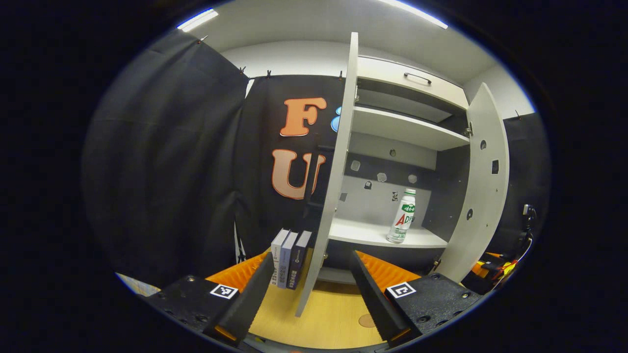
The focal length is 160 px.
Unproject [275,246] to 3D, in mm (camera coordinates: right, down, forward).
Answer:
(-124, 255, 465)

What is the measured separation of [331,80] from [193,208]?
49.47 inches

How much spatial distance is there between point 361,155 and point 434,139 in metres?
0.370

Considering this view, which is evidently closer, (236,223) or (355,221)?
(355,221)

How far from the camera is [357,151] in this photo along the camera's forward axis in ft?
2.383

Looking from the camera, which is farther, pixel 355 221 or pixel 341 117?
pixel 355 221

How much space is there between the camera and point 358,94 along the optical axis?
23.97 inches

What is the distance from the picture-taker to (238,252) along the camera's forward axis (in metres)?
0.971

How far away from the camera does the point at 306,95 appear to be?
3.021ft

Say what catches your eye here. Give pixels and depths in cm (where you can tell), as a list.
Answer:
- wooden table [333,318]
- white bottle [405,216]: 42.2 cm
- handle [417,77]: 39.9 cm

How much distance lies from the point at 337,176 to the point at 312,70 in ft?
3.844

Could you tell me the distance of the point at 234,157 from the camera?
0.910 metres

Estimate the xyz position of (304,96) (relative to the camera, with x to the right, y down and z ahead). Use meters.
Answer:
(-0.057, -0.627, 0.921)

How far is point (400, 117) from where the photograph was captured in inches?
17.56

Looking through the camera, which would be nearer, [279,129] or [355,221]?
[355,221]

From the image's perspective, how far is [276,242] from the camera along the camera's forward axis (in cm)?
47.5

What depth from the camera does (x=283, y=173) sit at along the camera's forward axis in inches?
36.54

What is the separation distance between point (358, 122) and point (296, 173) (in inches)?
19.23
